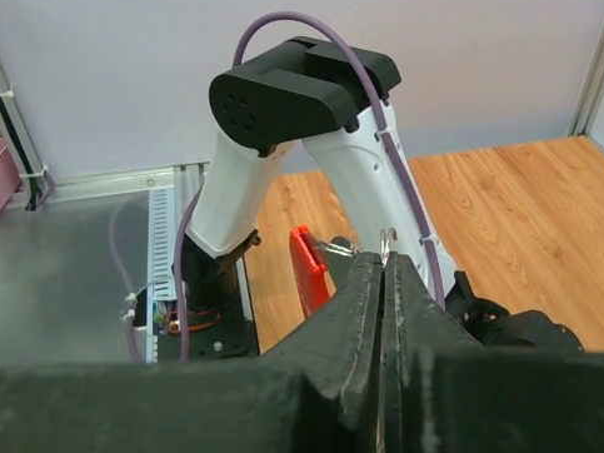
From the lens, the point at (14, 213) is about 88.6 centimeters away.
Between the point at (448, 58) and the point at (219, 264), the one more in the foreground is the point at (219, 264).
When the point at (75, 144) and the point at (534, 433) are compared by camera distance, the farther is the point at (75, 144).
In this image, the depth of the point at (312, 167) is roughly 99.2 centimeters.
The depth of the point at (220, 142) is 49.0 centimeters.
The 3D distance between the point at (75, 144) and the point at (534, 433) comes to 95.5 centimeters.
